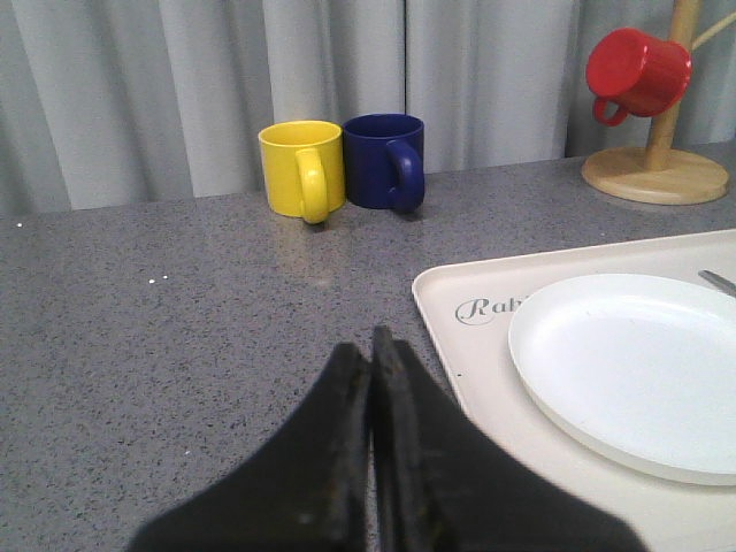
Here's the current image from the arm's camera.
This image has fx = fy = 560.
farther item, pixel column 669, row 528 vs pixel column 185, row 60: pixel column 185, row 60
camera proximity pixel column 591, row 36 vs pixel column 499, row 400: pixel column 499, row 400
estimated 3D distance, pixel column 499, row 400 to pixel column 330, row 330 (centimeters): 13.6
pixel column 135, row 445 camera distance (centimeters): 33.7
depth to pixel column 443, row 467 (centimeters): 7.2
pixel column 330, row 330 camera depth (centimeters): 42.6
